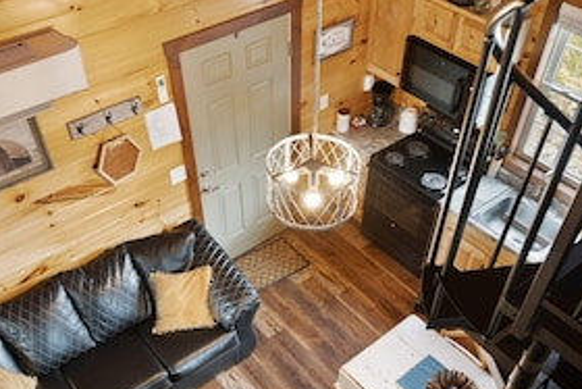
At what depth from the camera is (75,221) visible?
424cm

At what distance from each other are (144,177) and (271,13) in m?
1.43

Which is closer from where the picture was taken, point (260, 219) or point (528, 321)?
point (528, 321)

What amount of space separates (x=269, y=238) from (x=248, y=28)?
194 cm

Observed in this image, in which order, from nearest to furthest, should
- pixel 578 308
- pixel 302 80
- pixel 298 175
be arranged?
pixel 578 308 → pixel 298 175 → pixel 302 80

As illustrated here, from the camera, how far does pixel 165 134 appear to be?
4324mm

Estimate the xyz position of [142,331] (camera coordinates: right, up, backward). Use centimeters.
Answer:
(-107, -99, -432)

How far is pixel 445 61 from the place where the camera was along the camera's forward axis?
14.8 feet

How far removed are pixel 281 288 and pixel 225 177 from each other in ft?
3.38

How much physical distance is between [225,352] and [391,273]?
1.65 m

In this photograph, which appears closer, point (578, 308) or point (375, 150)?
point (578, 308)

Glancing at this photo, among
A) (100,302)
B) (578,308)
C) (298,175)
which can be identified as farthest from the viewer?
(100,302)

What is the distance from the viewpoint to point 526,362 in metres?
1.80

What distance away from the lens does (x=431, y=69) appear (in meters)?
4.66

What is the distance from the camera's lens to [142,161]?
4343mm

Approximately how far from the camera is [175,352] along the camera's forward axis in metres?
4.15

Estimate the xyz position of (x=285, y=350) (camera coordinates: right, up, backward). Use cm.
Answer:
(-4, -121, -461)

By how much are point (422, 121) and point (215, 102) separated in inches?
68.2

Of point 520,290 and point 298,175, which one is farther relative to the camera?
point 298,175

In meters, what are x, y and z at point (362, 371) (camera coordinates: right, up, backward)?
(0.43, -1.06, -3.56)

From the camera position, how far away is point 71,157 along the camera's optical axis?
3972mm

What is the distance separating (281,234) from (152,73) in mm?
2083

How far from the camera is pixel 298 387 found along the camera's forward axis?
14.3 ft
